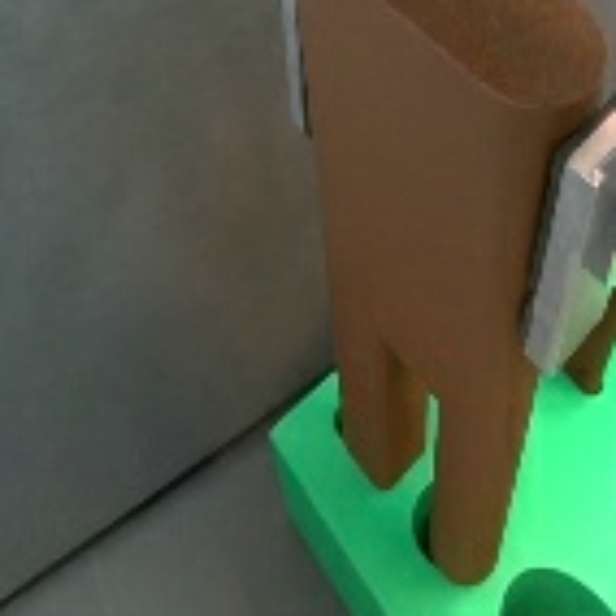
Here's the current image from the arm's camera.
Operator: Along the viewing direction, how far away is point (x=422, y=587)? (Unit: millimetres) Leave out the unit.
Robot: 219
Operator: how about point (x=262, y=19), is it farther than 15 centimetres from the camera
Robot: Yes.
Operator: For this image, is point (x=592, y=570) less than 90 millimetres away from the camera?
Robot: No.
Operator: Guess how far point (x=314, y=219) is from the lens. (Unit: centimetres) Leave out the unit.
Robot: 30.6
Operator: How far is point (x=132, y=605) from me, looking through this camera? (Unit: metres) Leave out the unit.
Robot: 0.280
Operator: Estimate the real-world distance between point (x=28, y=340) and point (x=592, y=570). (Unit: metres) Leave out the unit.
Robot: 0.217
